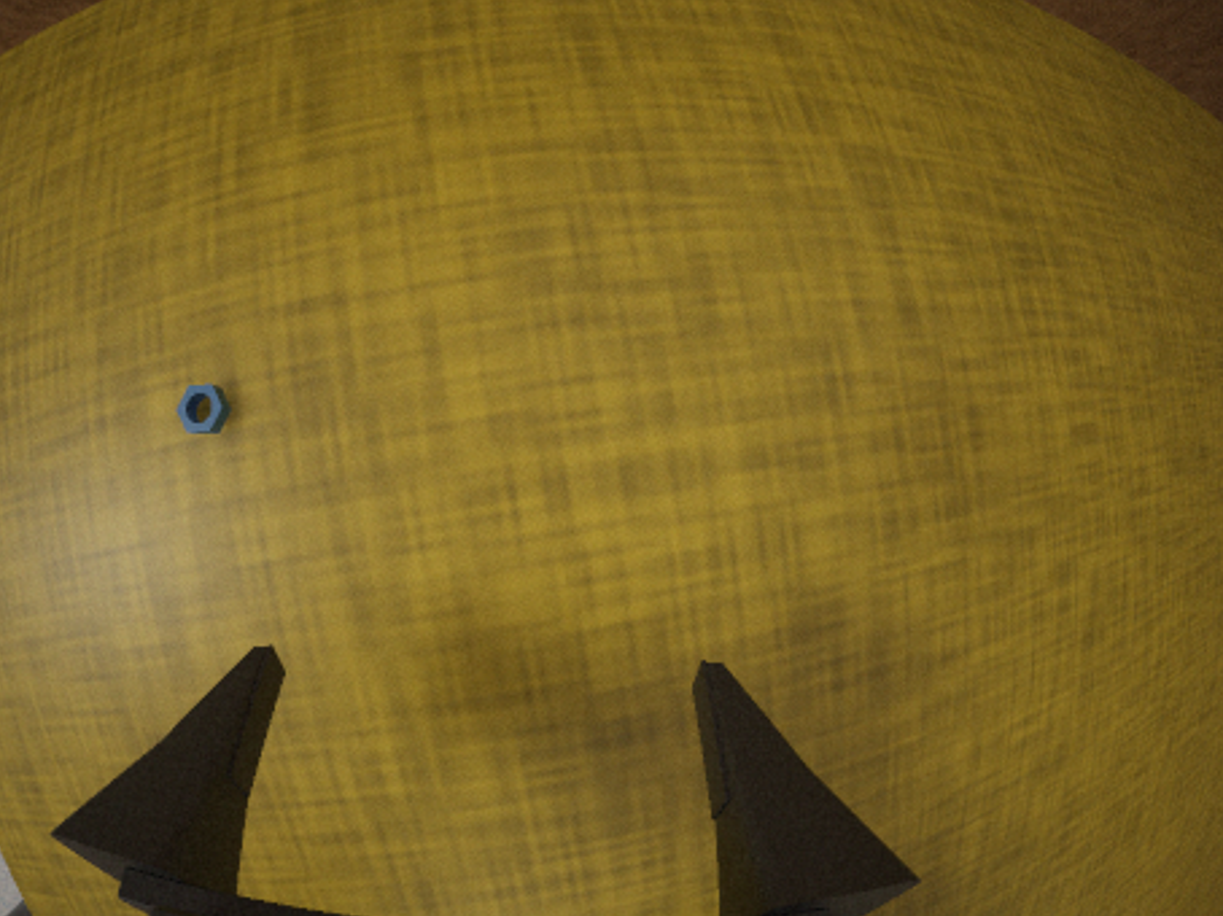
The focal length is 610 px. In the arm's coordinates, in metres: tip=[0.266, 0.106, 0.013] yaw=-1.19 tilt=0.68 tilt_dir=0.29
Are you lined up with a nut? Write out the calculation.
Nut: at (192, 405)
Where the gripper would land, going straight down: (484, 619)
Error right in the image ≈ -0.083 m
Error up in the image ≈ 0.057 m
Image right, in the arm's axes = (cos(yaw), sin(yaw)) = (cos(-1.19), sin(-1.19)) = (0.372, -0.928)
Image up, in the arm's axes = (-sin(yaw), cos(yaw)) = (0.928, 0.372)
Move = error right × image right + error up × image up = -0.083 × (0.372, -0.928) + 0.057 × (0.928, 0.372) = (0.022, 0.098) m
New position = tip + move = (0.266, 0.106) + (0.022, 0.098) = (0.288, 0.204) m
Distance to move = √(0.022² + 0.098²) = 0.100 m
Lined up (within 0.02 m)? 0.100 ≥ 0.02, so no
